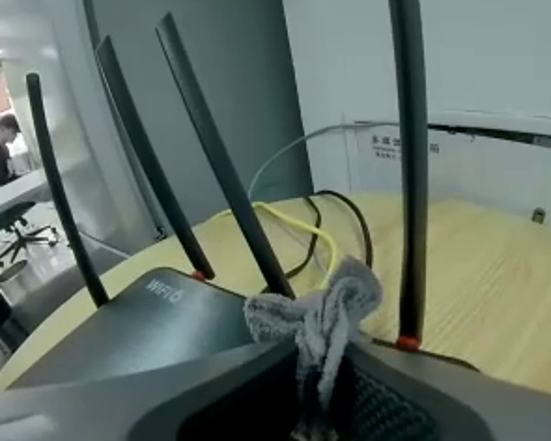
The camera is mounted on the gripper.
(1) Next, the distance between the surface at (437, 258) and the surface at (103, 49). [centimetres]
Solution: 31.0
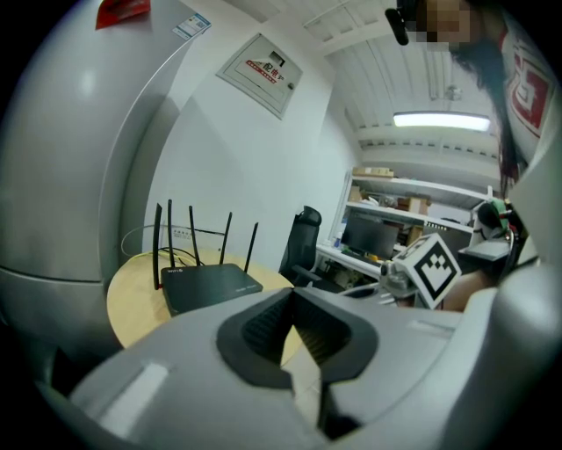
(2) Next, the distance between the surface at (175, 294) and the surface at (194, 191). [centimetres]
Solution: 48.1
